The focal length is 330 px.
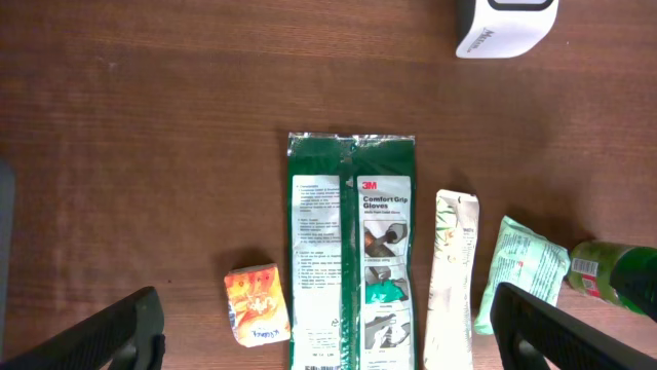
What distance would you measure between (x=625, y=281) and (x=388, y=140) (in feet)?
0.871

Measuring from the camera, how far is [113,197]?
0.344 meters

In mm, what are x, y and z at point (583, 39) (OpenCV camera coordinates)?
(319, -183, 414)

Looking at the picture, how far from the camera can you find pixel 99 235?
13.42 inches

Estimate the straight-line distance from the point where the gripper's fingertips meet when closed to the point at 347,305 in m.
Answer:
0.266

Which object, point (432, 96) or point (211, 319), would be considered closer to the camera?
point (211, 319)

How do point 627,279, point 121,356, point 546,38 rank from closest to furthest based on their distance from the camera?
point 121,356 → point 627,279 → point 546,38

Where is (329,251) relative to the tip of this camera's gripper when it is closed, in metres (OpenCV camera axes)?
(0.000, 0.034, 0.251)

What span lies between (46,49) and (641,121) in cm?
69.6

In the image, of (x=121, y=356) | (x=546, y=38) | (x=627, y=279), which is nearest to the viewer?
(x=121, y=356)

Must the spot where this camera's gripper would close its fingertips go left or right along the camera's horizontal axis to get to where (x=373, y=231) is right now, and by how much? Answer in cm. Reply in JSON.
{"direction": "right", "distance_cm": 4.7}

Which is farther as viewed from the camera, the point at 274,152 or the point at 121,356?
the point at 274,152

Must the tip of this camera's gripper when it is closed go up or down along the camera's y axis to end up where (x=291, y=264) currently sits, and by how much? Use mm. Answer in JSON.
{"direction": "down", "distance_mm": 49}

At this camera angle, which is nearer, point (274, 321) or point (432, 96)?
point (274, 321)

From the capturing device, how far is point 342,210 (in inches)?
13.98

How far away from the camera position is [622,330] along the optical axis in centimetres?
39.8

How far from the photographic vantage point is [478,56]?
38.9cm

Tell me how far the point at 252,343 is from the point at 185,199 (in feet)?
0.534

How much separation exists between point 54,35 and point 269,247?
0.317 metres

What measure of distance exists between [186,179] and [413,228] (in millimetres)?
252

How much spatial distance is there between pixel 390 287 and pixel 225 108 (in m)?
0.261

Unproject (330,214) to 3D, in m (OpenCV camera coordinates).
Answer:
(0.000, 0.030, 0.353)

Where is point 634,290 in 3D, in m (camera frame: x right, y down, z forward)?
(0.281, 0.096, 0.303)

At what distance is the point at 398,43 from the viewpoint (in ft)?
1.272

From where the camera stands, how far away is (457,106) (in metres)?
0.391

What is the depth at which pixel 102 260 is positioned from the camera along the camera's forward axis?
0.340 m

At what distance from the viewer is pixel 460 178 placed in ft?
1.270
